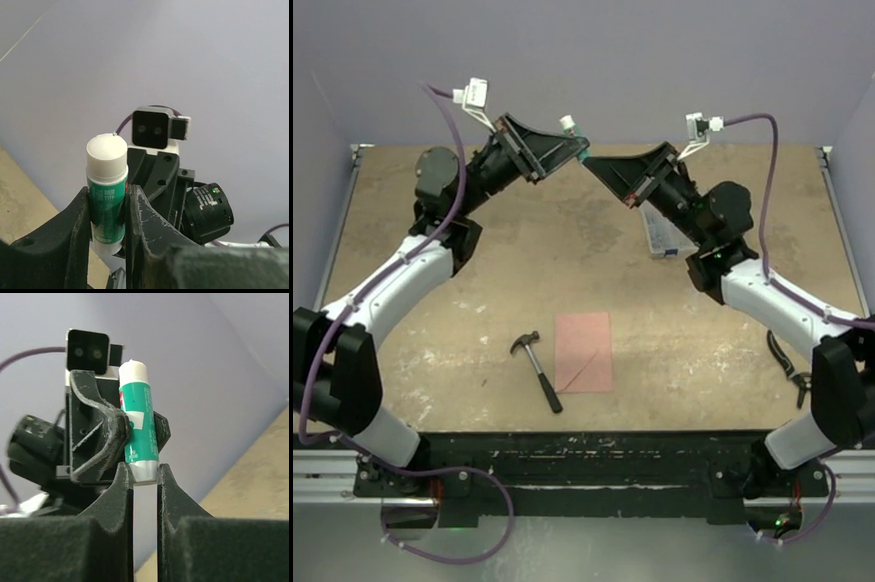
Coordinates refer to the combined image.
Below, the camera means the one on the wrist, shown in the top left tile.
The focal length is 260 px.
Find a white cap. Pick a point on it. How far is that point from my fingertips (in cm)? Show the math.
Where the fingertips would meet: pixel (113, 189), depth ≈ 14.8 cm
White cap: pixel (107, 159), depth ≈ 10.4 cm
Forward = object depth - fingertip depth = 10.4 - 14.8 = -4.4 cm
Right of the fingertips ≈ 0.0 cm
Down from the fingertips ≈ -1.9 cm
Straight-line distance = √(forward² + right² + down²) = √((-4.4)² + 0.0² + (-1.9)²) = 4.8 cm
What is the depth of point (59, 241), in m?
0.071
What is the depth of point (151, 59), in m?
0.706
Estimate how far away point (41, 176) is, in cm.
81.4
